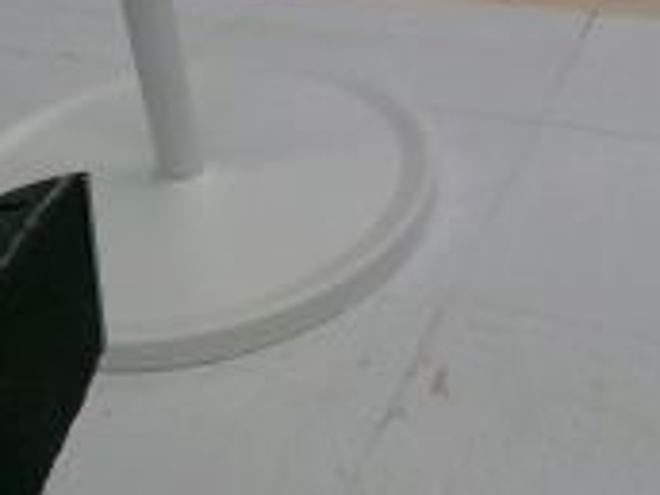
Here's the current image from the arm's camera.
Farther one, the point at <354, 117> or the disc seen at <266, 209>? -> the point at <354, 117>
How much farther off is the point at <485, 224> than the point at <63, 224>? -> 9.0 inches
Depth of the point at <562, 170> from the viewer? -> 13.5 inches
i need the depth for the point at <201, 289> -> 11.2 inches
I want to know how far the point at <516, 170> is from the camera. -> 13.6 inches
